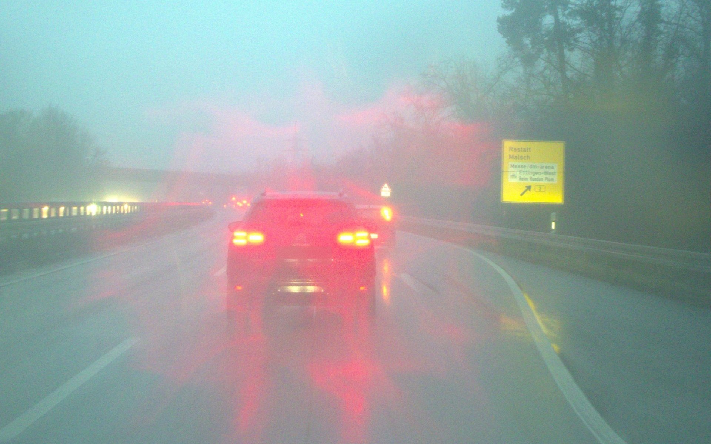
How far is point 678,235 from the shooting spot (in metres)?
44.5

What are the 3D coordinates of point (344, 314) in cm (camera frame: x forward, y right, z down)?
(1416, -10, 107)

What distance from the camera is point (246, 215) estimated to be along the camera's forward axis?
14231mm

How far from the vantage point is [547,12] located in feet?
146

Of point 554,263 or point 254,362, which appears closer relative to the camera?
point 254,362

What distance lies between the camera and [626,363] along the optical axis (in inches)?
1747

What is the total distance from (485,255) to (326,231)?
31665 mm

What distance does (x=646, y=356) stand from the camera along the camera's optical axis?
4425 cm

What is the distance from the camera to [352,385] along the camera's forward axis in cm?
1410

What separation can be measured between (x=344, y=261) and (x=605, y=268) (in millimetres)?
32134

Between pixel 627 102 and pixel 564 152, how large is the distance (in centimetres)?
279

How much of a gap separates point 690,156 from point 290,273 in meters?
32.7

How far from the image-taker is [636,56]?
1746 inches

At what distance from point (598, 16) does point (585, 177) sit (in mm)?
5640

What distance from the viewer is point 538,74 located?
147 feet

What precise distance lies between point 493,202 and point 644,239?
5423 millimetres

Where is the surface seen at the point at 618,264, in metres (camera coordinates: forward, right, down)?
(44.70, 9.34, 1.64)

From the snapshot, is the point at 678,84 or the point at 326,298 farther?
the point at 678,84

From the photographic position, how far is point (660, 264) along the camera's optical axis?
44.5 meters

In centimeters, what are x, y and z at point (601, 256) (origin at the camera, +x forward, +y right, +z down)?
(4488, 880, 137)
